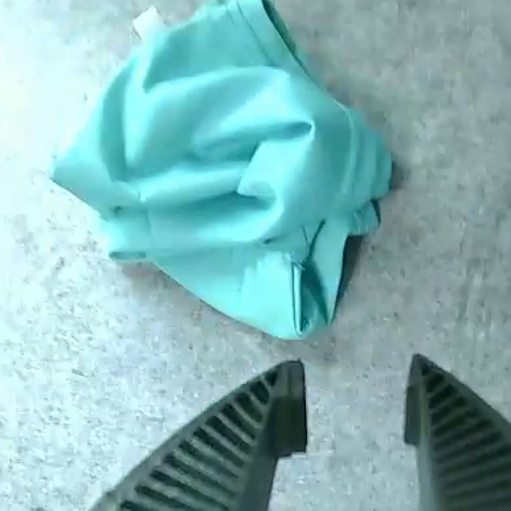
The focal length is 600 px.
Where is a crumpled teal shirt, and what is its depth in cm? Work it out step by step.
Location: (221, 160)
Opposite edges: (114, 78), (349, 238)
Size in the image = √((349 − 114)² + (238 − 78)²) = 284 px
Real size ≈ 13.4 cm
Distance = focal length × real size / size in the image = 600 × 13.4 / 284 = 28.3 cm
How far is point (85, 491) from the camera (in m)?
0.337
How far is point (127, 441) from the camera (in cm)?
33.5
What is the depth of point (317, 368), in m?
0.313
